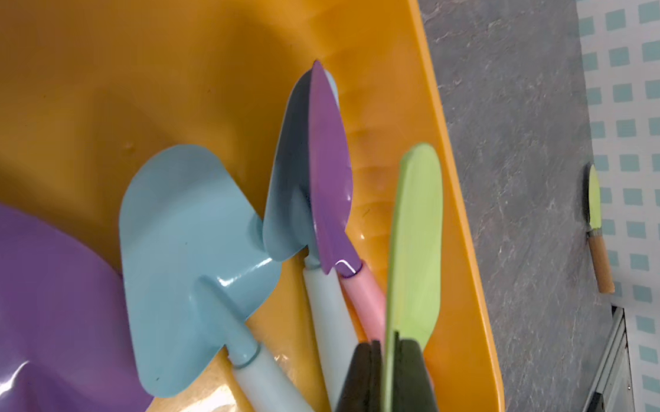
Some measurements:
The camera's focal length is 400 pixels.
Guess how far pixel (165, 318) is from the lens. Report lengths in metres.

Roughly 0.172 m.

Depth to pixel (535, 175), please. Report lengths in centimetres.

Roughly 45.9 cm.

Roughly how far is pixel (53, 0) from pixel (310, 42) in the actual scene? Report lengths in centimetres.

Roughly 11.6 cm.

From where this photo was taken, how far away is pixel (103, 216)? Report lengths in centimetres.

Roughly 16.9 cm.

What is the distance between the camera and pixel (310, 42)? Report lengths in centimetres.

Roughly 22.1 cm.

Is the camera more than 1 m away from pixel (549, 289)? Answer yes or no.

No.

